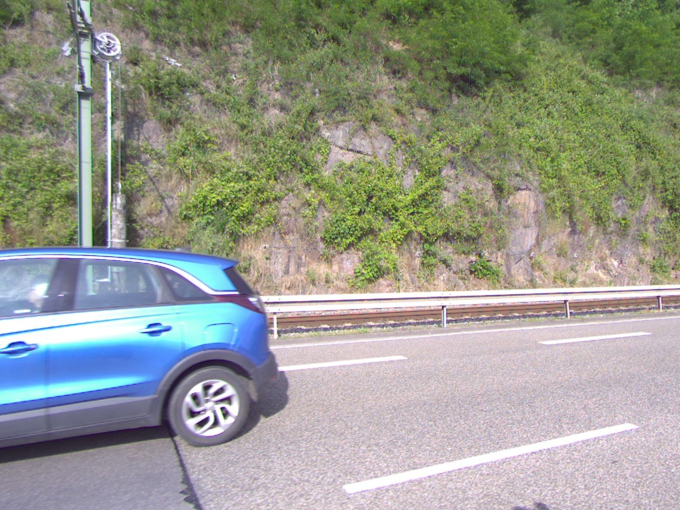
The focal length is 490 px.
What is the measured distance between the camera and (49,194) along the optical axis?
1380cm

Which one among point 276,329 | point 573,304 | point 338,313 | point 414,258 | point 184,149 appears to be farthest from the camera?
point 414,258

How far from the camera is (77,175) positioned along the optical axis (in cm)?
1308

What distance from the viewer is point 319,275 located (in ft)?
15.0

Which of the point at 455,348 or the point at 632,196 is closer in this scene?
the point at 455,348

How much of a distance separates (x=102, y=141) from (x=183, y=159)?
2.35 m

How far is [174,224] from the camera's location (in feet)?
48.2

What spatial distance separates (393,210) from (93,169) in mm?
9920

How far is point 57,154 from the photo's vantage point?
14944 millimetres

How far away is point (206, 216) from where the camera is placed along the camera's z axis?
48.8 feet

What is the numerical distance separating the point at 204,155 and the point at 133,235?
3.00 meters

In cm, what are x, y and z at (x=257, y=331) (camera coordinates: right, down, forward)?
(-70, 63, 420)

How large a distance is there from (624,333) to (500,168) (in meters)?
11.4

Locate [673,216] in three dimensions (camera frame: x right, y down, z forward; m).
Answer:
(18.45, -2.06, 26.35)

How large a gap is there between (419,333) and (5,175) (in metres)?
12.1

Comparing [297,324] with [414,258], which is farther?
[414,258]

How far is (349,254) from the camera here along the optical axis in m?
17.1

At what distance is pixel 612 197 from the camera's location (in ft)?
78.6

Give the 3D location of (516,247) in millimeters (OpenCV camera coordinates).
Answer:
(7588, -313, 20786)

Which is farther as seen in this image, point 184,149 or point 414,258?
point 414,258

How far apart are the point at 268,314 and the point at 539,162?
68.5 ft

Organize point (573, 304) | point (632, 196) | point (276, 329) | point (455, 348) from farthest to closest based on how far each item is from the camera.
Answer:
point (632, 196), point (573, 304), point (455, 348), point (276, 329)

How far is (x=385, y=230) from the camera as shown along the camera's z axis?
58.4 feet
